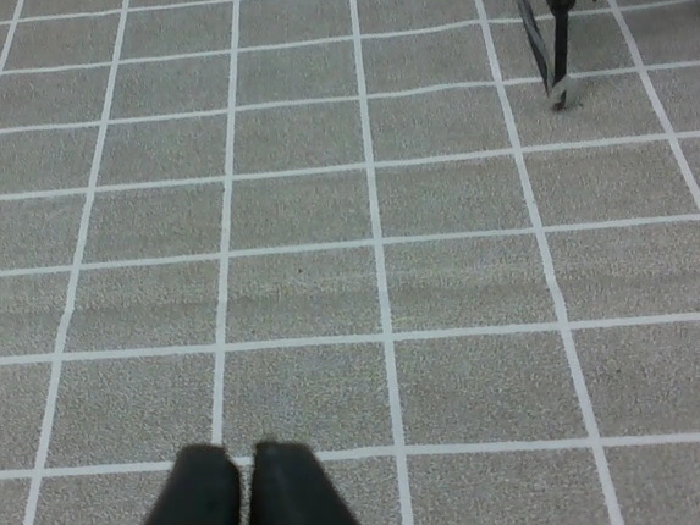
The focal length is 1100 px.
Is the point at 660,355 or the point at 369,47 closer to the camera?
the point at 660,355

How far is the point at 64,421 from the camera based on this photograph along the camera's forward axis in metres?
0.32

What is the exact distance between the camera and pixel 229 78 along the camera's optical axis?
1.454ft

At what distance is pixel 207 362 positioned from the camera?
332 millimetres

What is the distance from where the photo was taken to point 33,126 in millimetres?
429

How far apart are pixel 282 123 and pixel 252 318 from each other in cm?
10.2

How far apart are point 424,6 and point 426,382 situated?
0.20 metres

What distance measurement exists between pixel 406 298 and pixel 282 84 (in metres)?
0.13

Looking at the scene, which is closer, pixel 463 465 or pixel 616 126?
pixel 463 465

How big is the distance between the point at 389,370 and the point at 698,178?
0.13 meters

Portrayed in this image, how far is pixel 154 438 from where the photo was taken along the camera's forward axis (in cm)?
31.2

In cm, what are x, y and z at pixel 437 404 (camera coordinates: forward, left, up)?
(31.6, -2.4, -4.0)

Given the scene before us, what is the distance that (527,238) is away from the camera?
0.36 meters

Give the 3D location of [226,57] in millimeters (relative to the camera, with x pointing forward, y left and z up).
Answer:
(455, 51, 85)

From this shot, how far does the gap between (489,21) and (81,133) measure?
17.1 cm

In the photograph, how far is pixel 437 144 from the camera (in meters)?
0.40

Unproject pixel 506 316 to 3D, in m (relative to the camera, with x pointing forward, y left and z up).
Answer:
(0.339, -0.046, -0.016)

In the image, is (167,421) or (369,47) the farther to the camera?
(369,47)

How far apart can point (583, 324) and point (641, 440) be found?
43mm

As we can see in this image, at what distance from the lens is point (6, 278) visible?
0.36m

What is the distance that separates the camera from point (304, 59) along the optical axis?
0.45 meters
